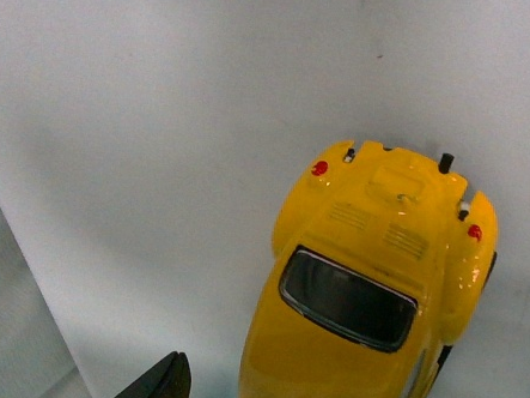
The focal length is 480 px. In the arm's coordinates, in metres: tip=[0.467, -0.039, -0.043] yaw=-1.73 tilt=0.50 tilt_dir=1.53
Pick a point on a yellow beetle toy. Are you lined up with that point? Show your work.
Yellow beetle toy: at (370, 313)
Spot straight below the gripper: (372, 355)
Error right in the picture: about 0.003 m
Error up in the picture: about 0.021 m
Picture right, in the arm's axes = (cos(yaw), sin(yaw)) = (cos(-1.73), sin(-1.73)) = (-0.159, -0.987)
Picture up, in the arm's axes = (-sin(yaw), cos(yaw)) = (0.987, -0.159)
Move = error right * picture right + error up * picture up = 0.003 * (-0.159, -0.987) + 0.021 * (0.987, -0.159) = (0.020, -0.006) m
New position = tip + move = (0.467, -0.039) + (0.020, -0.006) = (0.487, -0.045) m
Distance to move = sqrt(0.020^2 + (-0.006)^2) = 0.021 m
Lined up (within 0.02 m)? 0.021 >= 0.02, so no
